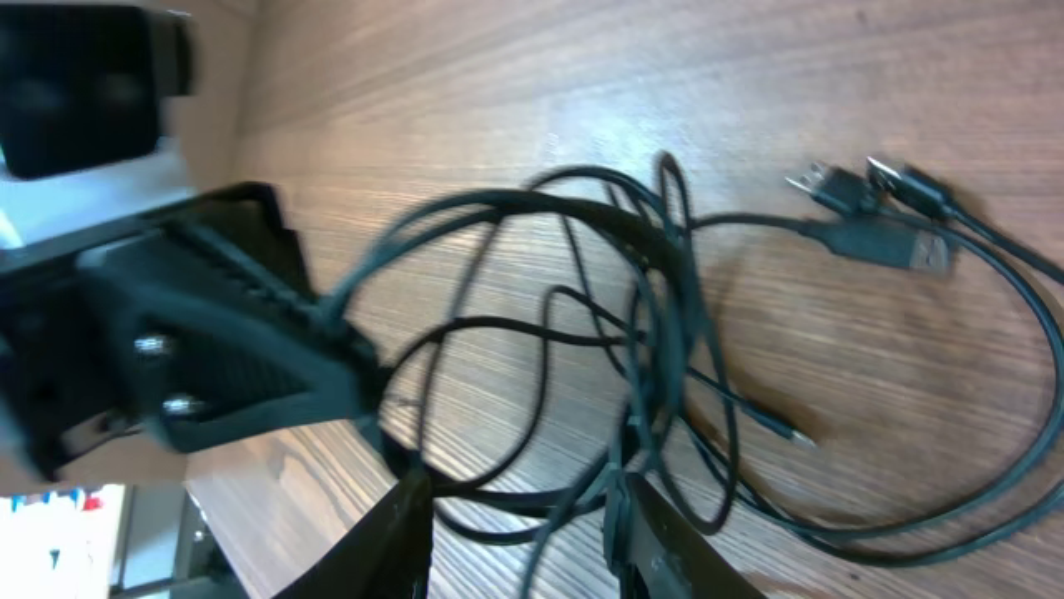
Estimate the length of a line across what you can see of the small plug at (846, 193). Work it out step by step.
Real span ≈ 3.0 cm
Endpoints: (807, 171), (875, 209)
Span in the image = √((875 − 807)² + (209 − 171)²) = 78 px
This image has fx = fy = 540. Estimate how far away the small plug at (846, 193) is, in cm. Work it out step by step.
Distance = focal length × real span ÷ span in the image = 540 × 3.0 ÷ 78 = 20.8 cm
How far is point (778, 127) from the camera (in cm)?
22.8
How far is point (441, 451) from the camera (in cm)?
36.9
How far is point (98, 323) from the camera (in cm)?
14.6
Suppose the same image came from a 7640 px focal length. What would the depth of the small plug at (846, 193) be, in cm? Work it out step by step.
Distance = focal length × real span ÷ span in the image = 7640 × 3.0 ÷ 78 = 293.8 cm
